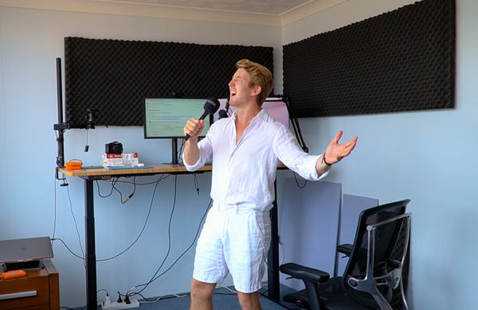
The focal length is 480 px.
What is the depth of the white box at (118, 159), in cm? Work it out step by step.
Opposite edges: (101, 160), (138, 159)
True size across the view ≈ 26.6 cm
Size in pixels = √((138 - 101)² + (160 - 159)²) = 37 px
Depth = focal length × true size / size in pixels = 480 × 26.6 / 37 = 345.1 cm
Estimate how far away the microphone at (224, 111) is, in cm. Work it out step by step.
Opposite edges: (228, 97), (226, 117)
True size across the view ≈ 15.2 cm
Size in pixels = √((228 - 226)² + (117 - 97)²) = 20 px
Depth = focal length × true size / size in pixels = 480 × 15.2 / 20 = 364.8 cm
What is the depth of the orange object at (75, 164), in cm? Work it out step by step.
Opposite edges: (65, 164), (83, 164)
True size across the view ≈ 12.4 cm
Size in pixels = 83 - 65 = 18 px
Depth = focal length × true size / size in pixels = 480 × 12.4 / 18 = 330.7 cm
